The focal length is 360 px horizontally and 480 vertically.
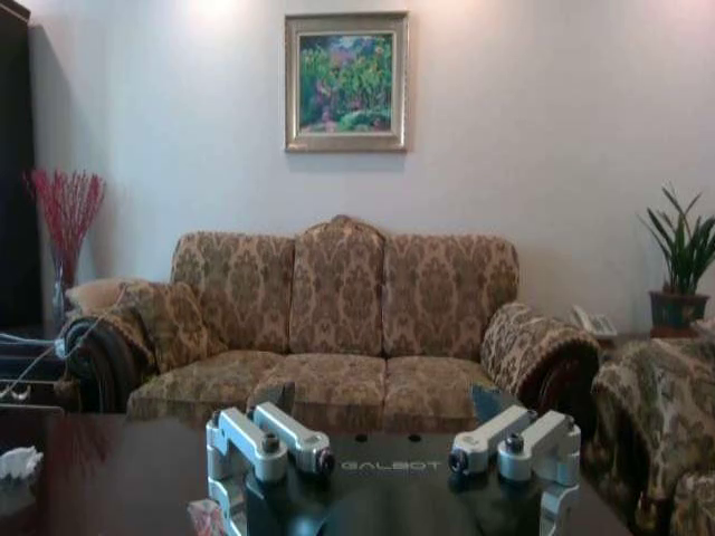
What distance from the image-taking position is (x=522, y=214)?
7.309ft

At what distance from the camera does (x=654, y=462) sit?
42.11 inches

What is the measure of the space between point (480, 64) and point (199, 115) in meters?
1.824

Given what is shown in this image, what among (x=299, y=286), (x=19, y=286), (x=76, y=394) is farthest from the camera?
(x=19, y=286)

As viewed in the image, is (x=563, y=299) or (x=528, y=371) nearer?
(x=528, y=371)

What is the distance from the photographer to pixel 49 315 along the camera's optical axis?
2.529 m

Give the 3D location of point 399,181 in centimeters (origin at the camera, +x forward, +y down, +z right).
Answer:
(229.8, -43.2, 23.3)

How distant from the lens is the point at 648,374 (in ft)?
3.679

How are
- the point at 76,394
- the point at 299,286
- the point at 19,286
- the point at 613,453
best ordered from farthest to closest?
1. the point at 19,286
2. the point at 299,286
3. the point at 76,394
4. the point at 613,453

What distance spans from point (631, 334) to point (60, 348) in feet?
9.698

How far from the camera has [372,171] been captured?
2314 mm

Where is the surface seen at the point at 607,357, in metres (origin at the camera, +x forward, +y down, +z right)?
(1.313, 0.233, 0.889)

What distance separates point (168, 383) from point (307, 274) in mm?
830

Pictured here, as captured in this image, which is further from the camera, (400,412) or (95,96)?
(95,96)

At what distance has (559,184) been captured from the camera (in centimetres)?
220.8

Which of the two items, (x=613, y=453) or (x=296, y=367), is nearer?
(x=613, y=453)

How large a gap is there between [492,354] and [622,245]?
1129 mm

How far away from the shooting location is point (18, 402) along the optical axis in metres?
1.656

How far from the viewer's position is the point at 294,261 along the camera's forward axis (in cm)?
212.6

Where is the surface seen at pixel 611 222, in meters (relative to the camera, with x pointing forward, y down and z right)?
(2.185, -0.225, 1.504)

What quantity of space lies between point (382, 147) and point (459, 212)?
1.869 ft

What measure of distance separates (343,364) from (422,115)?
128.2 cm

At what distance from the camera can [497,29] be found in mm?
2229
